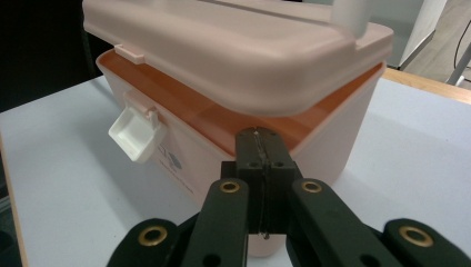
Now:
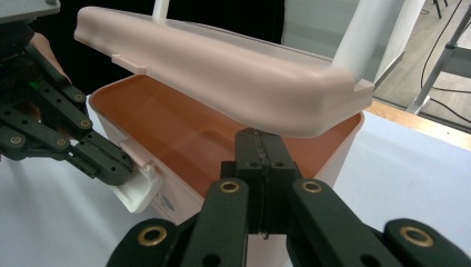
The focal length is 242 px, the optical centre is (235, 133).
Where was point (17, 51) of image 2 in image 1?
moved
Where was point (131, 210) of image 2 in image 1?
[133, 159]
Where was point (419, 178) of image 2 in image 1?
[450, 145]
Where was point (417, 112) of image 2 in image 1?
hidden
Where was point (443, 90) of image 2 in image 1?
out of view
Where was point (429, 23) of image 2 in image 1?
out of view
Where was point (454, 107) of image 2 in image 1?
out of view
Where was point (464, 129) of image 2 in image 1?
out of view
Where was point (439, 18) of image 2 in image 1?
out of view
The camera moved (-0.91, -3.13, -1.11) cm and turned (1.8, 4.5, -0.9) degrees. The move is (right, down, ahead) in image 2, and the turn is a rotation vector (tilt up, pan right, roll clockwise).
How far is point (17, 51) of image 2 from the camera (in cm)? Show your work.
In image 1: it moved, so can't triangulate
Estimated depth: about 15.6 cm
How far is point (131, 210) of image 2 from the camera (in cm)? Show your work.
In image 1: (133, 159)
Lens distortion: small
Corrected for the turn = (133, 159) rotated by (-1.8, -4.5, 0.9) degrees = (109, 166)
Shift in y = 166 - 210 = -44 px
Pixels from centre = 166 - 133 = 33 px
Depth = (focal length * move down - pixels from centre * move ahead) / shift = (242 * (-3.13) - 33 * (-1.11)) / (-44) = (-757.46 - (-36.63)) / (-44) = -720.83 / (-44) = 16.4 cm
